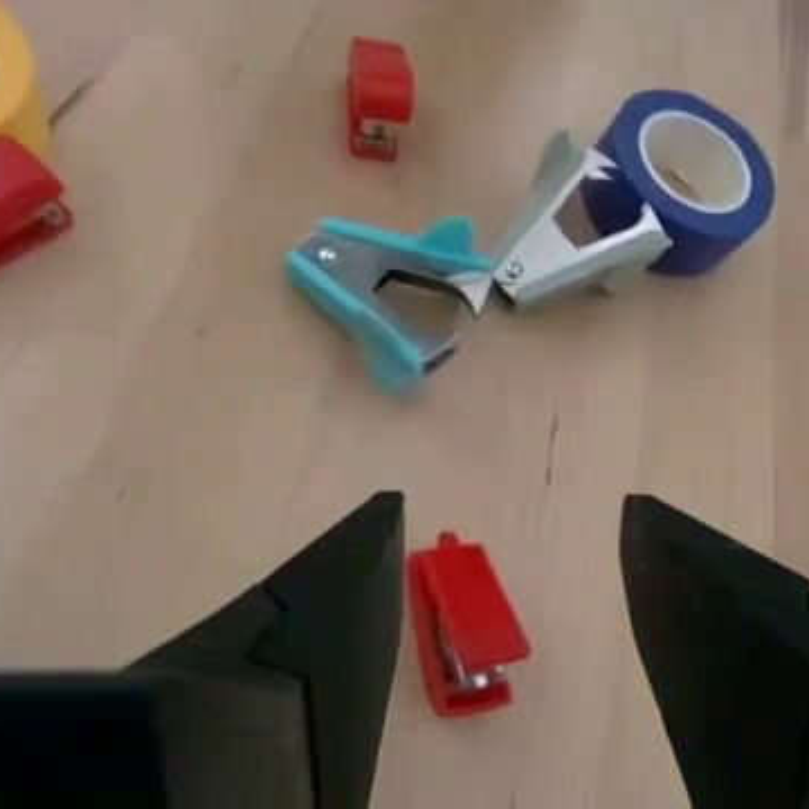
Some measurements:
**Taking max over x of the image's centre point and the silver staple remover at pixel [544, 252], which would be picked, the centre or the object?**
the object

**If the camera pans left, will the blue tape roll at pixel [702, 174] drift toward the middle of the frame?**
no

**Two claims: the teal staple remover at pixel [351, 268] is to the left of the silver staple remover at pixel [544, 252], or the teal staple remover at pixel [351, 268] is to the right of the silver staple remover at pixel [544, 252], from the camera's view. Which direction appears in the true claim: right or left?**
left

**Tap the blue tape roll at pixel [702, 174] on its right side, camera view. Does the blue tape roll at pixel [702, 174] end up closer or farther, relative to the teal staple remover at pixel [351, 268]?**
closer

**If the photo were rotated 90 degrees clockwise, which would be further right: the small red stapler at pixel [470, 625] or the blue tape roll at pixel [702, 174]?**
the blue tape roll

